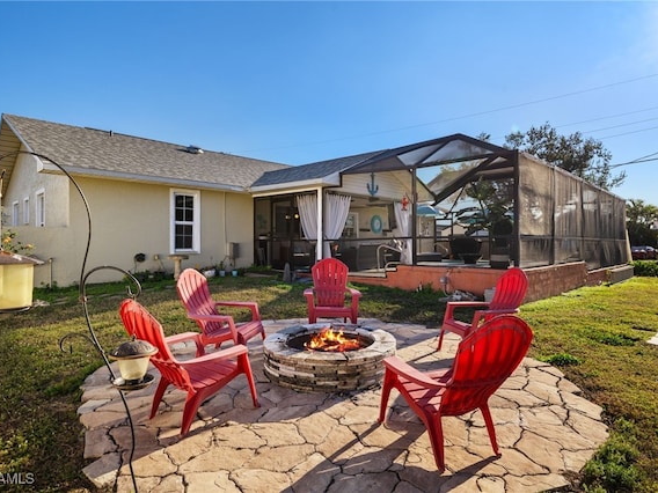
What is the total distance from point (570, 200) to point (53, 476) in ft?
36.1

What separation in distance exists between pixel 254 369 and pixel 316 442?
149 centimetres

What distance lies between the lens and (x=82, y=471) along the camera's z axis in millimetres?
2061

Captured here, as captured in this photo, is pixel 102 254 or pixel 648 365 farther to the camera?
pixel 102 254

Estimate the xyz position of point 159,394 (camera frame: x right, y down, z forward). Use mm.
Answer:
(-1241, 1080, 2699)

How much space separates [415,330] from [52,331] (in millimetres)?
5046

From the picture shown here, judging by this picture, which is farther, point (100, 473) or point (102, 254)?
point (102, 254)

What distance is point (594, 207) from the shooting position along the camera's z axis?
37.2 feet

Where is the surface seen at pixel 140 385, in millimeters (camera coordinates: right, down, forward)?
(-869, 644, 1702)

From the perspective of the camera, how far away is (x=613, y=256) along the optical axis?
13.0 meters

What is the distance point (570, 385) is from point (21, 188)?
16062 millimetres

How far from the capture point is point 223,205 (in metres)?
11.7

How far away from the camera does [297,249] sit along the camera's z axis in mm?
11694

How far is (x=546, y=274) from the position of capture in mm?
7821

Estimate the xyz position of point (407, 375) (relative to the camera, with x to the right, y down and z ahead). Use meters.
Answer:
(0.48, 0.79, 2.28)

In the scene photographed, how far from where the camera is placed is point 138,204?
997cm

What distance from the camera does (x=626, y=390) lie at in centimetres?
305

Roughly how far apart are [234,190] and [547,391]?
9.99 m

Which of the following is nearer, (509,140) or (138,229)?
(138,229)

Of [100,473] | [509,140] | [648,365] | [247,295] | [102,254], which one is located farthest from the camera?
[509,140]

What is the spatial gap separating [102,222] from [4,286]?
8323 millimetres

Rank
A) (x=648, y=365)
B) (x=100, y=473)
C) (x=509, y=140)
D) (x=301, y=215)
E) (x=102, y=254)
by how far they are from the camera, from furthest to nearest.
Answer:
(x=509, y=140), (x=301, y=215), (x=102, y=254), (x=648, y=365), (x=100, y=473)

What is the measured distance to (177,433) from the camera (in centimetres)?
246
